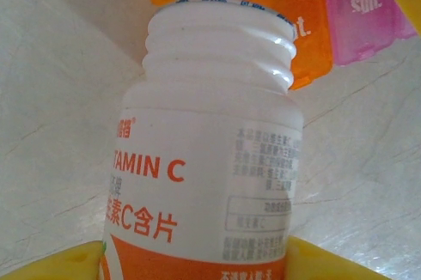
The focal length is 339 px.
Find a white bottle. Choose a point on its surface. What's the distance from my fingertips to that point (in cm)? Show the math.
Where the fingertips would meet: at (187, 259), depth ≈ 9.3 cm
White bottle: at (210, 148), depth ≈ 6.8 cm
Forward = object depth − fingertip depth = 6.8 − 9.3 = -2.5 cm
Right of the fingertips ≈ 0.5 cm
Down from the fingertips ≈ -3.2 cm
Distance = √(forward² + right² + down²) = √((-2.5)² + 0.5² + (-3.2)²) = 4.1 cm
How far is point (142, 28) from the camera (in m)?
0.119
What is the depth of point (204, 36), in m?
0.073
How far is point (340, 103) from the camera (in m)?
0.156
